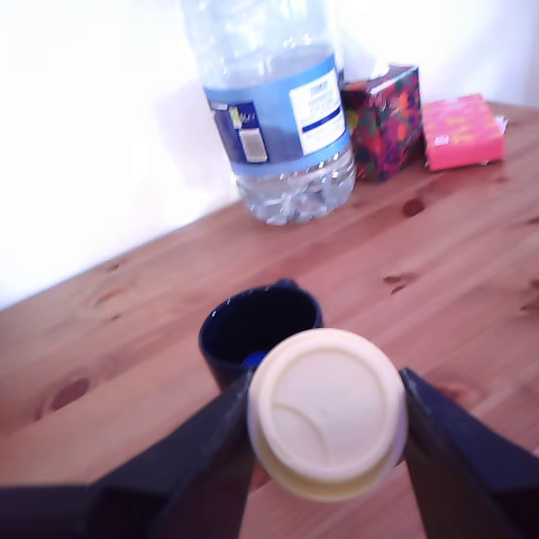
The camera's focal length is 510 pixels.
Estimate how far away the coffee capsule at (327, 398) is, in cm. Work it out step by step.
Real span ≈ 3.7 cm
Edges: (327, 328), (327, 501)
Apparent span = 501 - 328 = 173 px
Distance from the camera = focal length · real span / apparent span = 510 · 3.7 / 173 = 10.9 cm
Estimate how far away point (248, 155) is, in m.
0.569
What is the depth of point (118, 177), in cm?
62.4
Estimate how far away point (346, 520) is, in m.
0.307
